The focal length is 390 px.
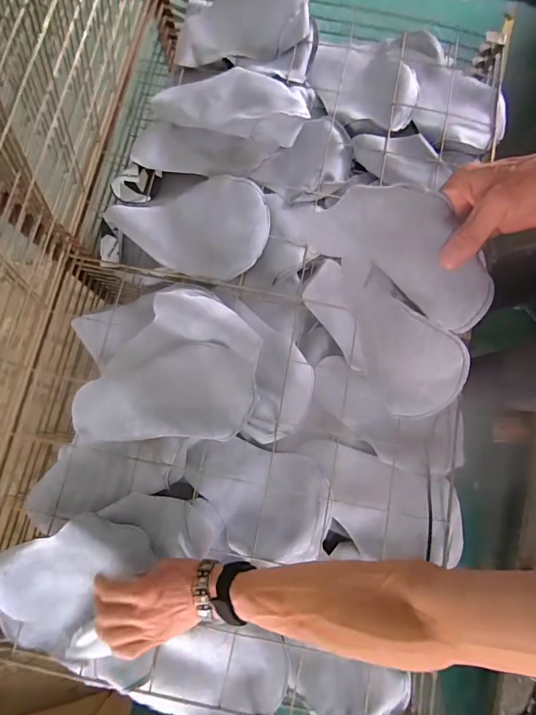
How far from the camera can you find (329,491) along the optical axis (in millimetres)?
583

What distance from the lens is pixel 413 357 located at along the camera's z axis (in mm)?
417

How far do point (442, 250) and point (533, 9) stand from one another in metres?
2.216

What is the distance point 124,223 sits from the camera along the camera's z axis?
2.065 ft

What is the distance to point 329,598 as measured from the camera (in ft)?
1.143

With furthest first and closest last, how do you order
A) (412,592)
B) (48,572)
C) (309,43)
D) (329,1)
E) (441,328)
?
(329,1) > (309,43) > (48,572) > (441,328) > (412,592)

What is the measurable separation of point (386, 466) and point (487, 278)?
0.353 metres

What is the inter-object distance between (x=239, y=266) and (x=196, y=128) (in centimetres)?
26.4

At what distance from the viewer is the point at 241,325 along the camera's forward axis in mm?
595

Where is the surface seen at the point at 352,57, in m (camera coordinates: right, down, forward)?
(0.164, -0.582, 0.749)

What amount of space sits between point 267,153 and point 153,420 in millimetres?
477

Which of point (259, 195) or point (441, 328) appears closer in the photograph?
point (441, 328)

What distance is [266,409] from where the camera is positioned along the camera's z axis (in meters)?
0.609

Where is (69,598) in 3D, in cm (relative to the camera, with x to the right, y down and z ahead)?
(-27.4, 33.1, 53.1)

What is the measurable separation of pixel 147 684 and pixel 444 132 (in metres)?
1.006

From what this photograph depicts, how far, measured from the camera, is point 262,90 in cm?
66.9

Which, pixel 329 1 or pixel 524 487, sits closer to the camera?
pixel 524 487

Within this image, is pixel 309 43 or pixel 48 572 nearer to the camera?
pixel 48 572

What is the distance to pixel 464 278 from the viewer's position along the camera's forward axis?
1.176ft

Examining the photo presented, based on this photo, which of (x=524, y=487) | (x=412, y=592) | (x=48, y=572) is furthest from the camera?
(x=524, y=487)

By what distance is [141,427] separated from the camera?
0.589 metres

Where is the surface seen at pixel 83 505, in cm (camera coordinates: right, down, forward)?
(-28.4, 22.8, 59.5)

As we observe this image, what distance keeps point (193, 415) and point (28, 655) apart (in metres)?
0.410
